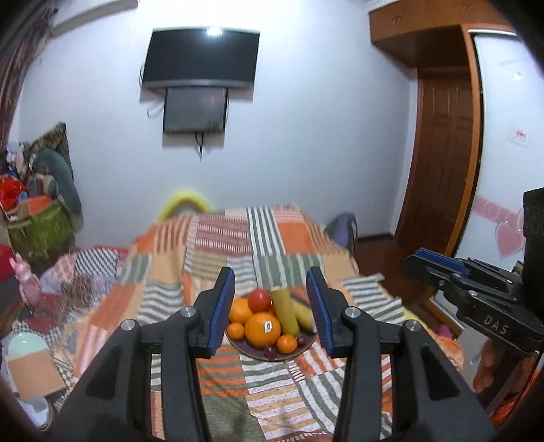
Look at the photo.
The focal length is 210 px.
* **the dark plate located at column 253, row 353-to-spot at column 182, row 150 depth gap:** 35.1 inches
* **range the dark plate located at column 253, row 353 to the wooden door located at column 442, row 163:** 84.1 inches
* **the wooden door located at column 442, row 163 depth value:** 57.1 inches
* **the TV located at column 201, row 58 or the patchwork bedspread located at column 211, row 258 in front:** the patchwork bedspread
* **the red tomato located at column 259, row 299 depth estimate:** 14.8 inches
